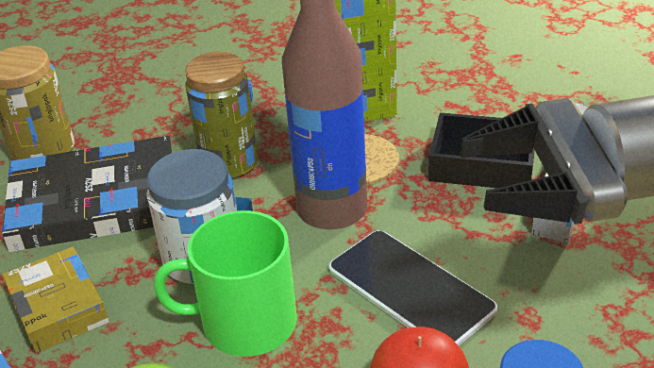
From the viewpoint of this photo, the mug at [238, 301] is 80.7 cm away.
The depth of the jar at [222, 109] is 99.0 cm.
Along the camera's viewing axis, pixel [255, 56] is 125.9 cm out.
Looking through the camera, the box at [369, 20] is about 104.1 cm away.
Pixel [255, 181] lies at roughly 104.9 cm from the camera.
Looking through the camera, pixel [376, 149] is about 107.5 cm away.
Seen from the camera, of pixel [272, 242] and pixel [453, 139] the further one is pixel [453, 139].
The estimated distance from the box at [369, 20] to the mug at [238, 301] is 38.7 cm.
